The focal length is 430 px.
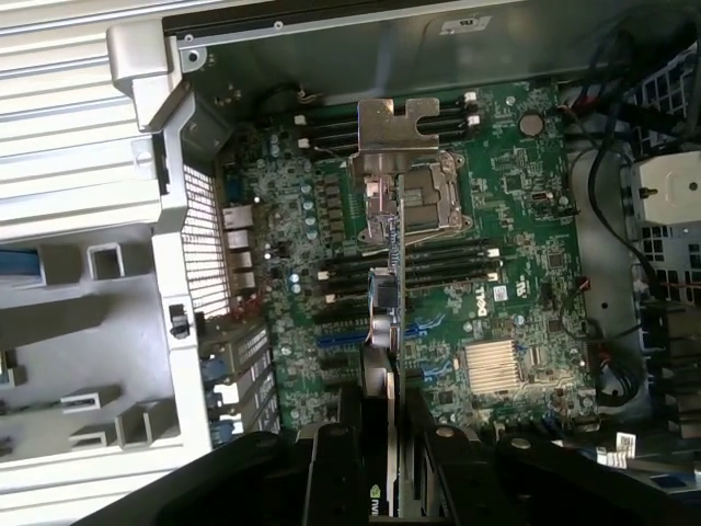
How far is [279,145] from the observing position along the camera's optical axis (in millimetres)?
384

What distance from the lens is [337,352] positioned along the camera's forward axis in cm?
38.8

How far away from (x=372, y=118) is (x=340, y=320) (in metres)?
0.253

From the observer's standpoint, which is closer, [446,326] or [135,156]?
[135,156]

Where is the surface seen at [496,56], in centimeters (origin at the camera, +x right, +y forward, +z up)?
(11.1, 32.9, 16.2)

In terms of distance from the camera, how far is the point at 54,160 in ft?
1.348

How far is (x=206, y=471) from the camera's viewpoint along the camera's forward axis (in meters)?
0.093

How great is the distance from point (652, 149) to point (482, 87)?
15.0 centimetres

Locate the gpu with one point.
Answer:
(391, 275)

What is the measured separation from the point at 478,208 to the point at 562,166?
84 millimetres

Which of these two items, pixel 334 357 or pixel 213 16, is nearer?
pixel 213 16

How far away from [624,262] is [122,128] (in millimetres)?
486

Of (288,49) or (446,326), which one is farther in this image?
(446,326)

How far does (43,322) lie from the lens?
33.5 cm

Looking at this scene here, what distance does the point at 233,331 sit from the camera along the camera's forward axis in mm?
310

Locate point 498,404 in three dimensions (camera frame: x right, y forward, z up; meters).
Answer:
(0.133, 0.388, -0.124)

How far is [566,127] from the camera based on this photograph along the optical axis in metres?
0.382

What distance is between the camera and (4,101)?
410 mm
